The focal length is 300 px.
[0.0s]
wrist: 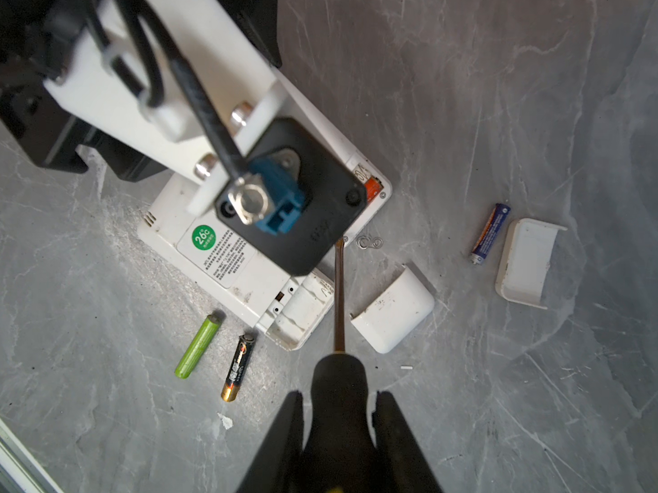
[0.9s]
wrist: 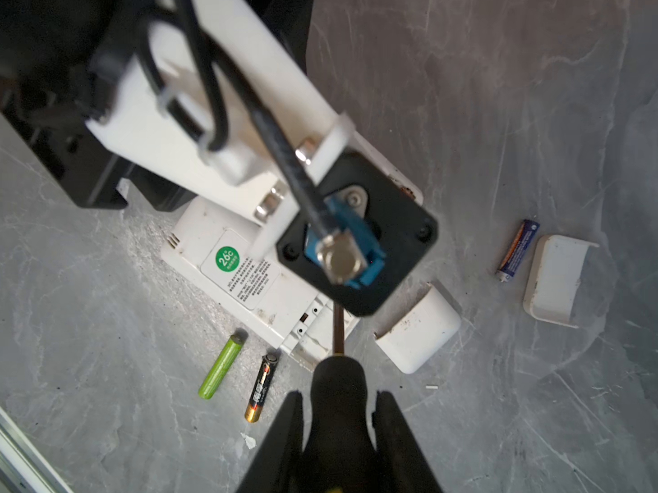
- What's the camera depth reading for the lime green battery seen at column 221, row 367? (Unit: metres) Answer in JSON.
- {"estimate_m": 0.210}
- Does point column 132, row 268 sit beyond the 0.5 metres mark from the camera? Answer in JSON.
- {"estimate": false}
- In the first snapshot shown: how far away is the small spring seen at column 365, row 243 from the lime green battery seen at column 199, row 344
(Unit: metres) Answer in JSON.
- {"estimate_m": 0.131}
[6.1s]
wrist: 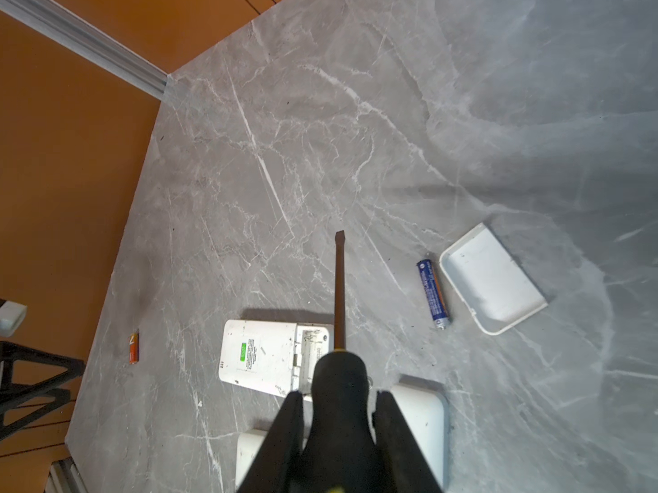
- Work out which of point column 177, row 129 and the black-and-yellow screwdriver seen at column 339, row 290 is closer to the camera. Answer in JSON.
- {"estimate": "black-and-yellow screwdriver seen at column 339, row 290"}
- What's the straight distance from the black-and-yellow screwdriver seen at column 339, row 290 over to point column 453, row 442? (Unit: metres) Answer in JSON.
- {"estimate_m": 0.119}
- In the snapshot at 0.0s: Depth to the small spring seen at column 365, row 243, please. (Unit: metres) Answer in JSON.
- {"estimate_m": 0.215}
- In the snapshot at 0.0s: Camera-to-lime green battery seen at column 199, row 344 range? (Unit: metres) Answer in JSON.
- {"estimate_m": 0.212}
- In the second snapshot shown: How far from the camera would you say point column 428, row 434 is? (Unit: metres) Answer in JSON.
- {"estimate_m": 0.225}
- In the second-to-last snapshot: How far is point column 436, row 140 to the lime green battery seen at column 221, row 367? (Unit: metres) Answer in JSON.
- {"estimate_m": 0.204}
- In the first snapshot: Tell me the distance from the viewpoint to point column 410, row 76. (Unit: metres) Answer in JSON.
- {"estimate_m": 0.202}
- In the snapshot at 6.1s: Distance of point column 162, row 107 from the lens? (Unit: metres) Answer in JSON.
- {"estimate_m": 0.645}
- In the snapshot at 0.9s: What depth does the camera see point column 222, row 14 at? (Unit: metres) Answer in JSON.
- {"estimate_m": 0.074}
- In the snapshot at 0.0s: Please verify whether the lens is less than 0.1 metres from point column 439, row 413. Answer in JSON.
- {"estimate": false}
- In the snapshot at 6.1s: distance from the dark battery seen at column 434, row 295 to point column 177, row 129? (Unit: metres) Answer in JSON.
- {"estimate_m": 0.561}
